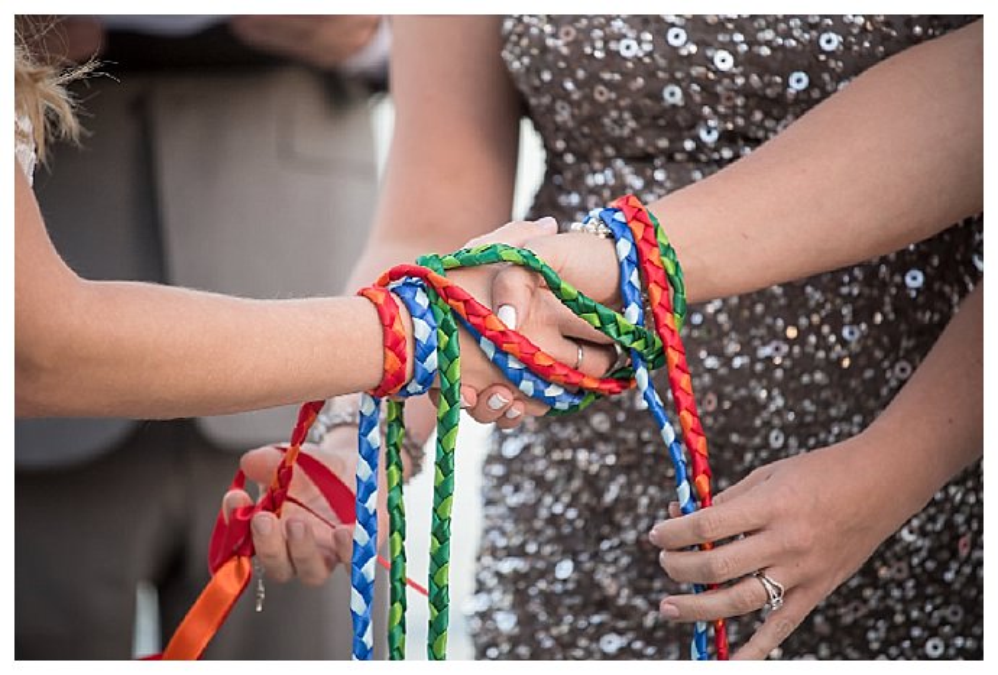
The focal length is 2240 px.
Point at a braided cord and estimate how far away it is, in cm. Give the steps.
Location: (674, 351)
Edges: (631, 195), (726, 655)
Size in the image = √((726 − 631)² + (655 − 195)²) = 470 px
Real size ≈ 26.6 cm
Distance from the camera = focal length × real size / size in the image = 2240 × 26.6 / 470 = 126.8 cm
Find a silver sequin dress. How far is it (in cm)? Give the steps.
Location: (732, 350)
Edges: (706, 16), (736, 645)
Size in the image = √((736 − 706)² + (645 − 16)²) = 630 px
Real size ≈ 42.1 cm
Distance from the camera = focal length × real size / size in the image = 2240 × 42.1 / 630 = 149.7 cm
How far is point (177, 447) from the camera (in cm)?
199.1
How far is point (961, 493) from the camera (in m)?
1.515
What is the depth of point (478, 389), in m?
1.268
